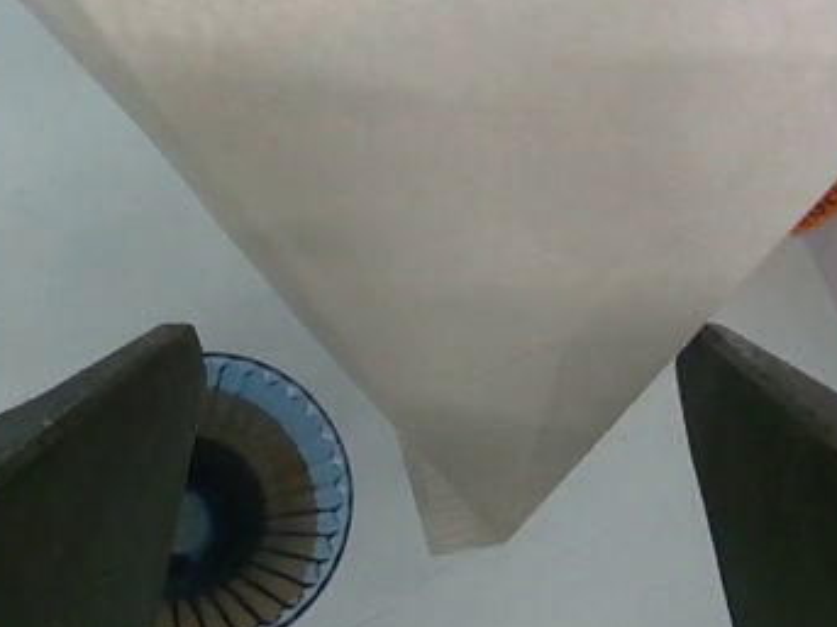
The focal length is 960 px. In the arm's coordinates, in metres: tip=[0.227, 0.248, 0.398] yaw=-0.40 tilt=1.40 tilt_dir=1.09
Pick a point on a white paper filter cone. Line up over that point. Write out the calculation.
White paper filter cone: at (508, 35)
Spot straight below the gripper: (437, 342)
Gap right in the picture ≈ -0.012 m (as if seen from straight overhead; perspective puts the point's pixel right of the landing spot)
Gap up in the picture ≈ 0.020 m
Picture right, in the arm's axes = (cos(yaw), sin(yaw)) = (cos(-0.40), sin(-0.40)) = (0.921, -0.389)
Picture up, in the arm's axes = (-sin(yaw), cos(yaw)) = (0.389, 0.921)
Move = gap right * picture right + gap up * picture up = -0.012 * (0.921, -0.389) + 0.020 * (0.389, 0.921) = (-0.003, 0.023) m
New position = tip + move = (0.227, 0.248) + (-0.003, 0.023) = (0.224, 0.271) m
Distance to move = sqrt((-0.003)^2 + 0.023^2) = 0.023 m
Lined up to begin with (within 0.02 m)? 0.023 >= 0.02, so no
